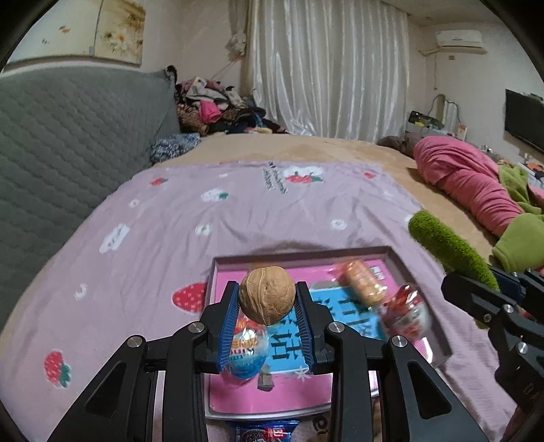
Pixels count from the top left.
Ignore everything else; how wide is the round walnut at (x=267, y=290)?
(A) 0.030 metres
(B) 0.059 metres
(A)

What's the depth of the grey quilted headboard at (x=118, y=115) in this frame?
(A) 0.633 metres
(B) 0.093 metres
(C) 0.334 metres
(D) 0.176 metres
(A)

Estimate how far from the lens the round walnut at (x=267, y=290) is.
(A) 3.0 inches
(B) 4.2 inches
(B)

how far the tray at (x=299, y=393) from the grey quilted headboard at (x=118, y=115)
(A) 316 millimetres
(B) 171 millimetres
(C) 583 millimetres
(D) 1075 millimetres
(D)

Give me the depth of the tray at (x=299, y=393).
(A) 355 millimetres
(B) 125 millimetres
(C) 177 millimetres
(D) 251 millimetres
(C)

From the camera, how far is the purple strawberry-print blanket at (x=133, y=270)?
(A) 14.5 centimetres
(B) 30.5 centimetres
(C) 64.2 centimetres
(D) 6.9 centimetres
(B)

